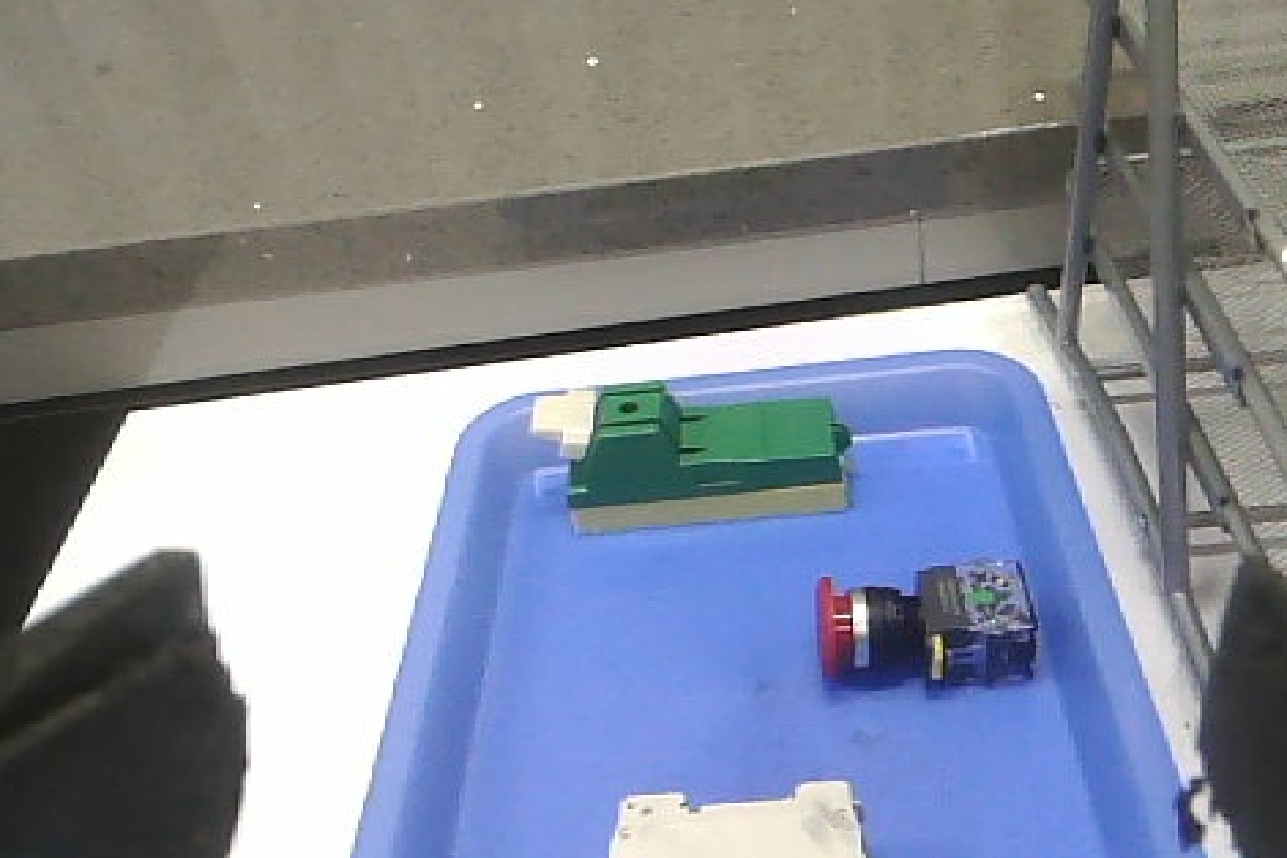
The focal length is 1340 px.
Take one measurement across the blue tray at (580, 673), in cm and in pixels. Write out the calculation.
Physical span ≈ 25.5 cm
Opposite edges: (392, 711), (1151, 711)
Apparent span = 1151 - 392 = 759 px
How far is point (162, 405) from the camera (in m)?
0.70
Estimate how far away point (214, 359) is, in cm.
69.2
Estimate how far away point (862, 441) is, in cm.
60.0
